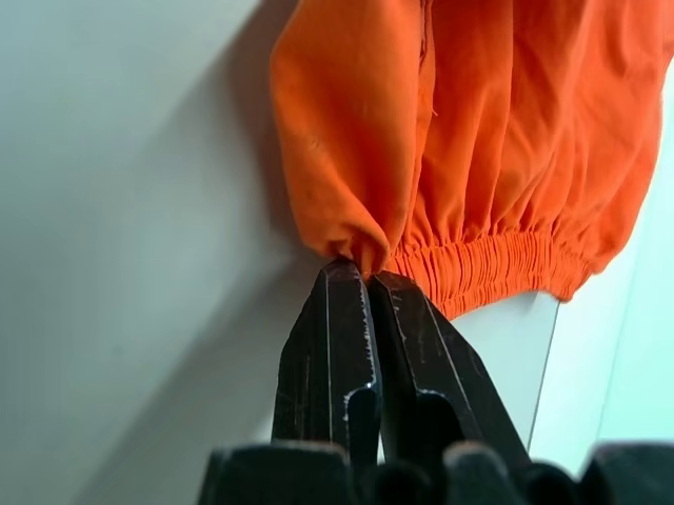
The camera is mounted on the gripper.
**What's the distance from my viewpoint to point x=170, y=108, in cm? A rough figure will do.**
I'd say 8 centimeters.

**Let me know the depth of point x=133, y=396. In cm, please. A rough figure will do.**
It's 8 centimeters away.

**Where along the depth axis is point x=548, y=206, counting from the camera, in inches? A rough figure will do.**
Depth: 6 inches.

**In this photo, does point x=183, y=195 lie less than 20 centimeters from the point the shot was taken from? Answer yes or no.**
Yes.

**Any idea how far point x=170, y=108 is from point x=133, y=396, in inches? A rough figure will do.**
Just about 2 inches.

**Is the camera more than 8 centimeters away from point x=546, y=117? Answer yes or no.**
Yes.

